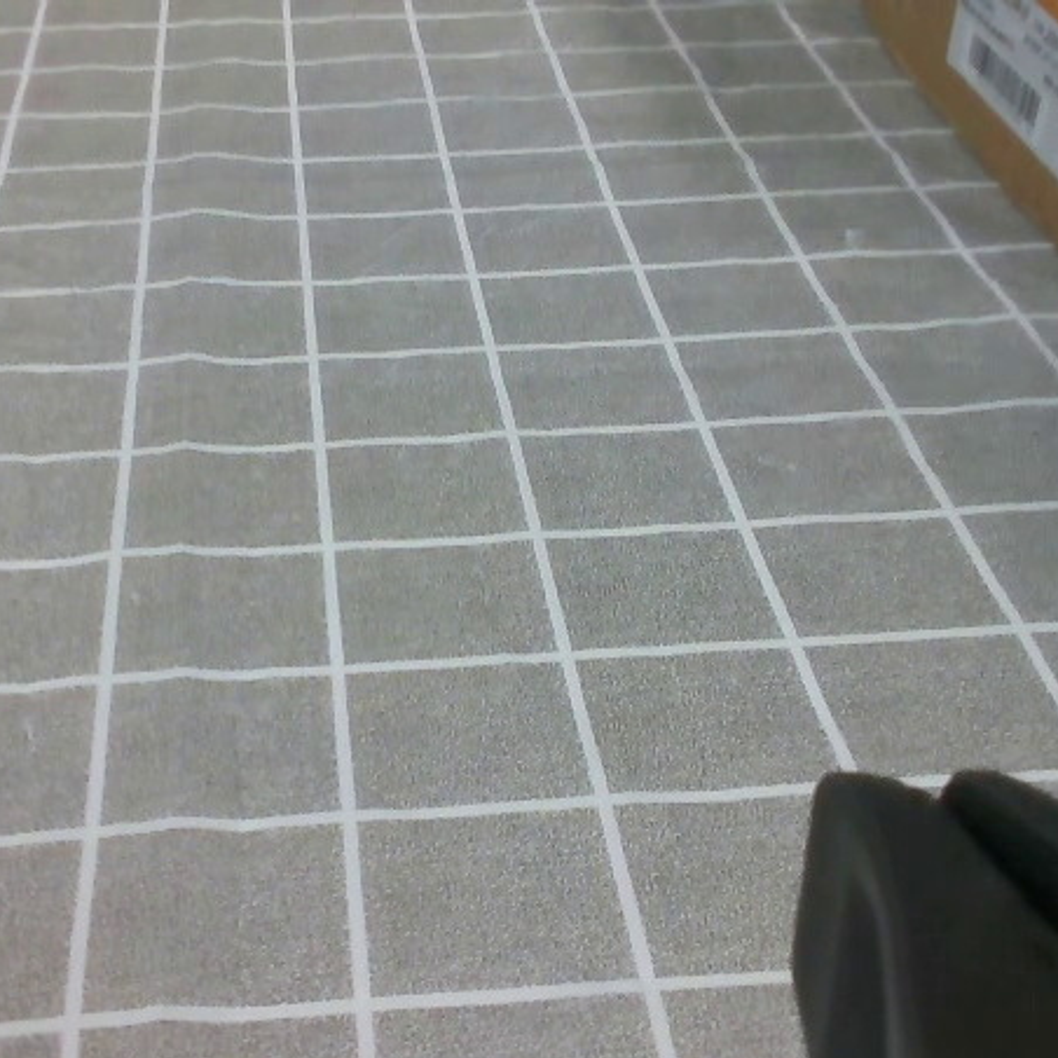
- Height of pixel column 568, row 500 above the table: 0 millimetres.
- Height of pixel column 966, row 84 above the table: 18 millimetres.
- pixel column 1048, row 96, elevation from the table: 36 millimetres.
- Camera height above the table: 213 millimetres.
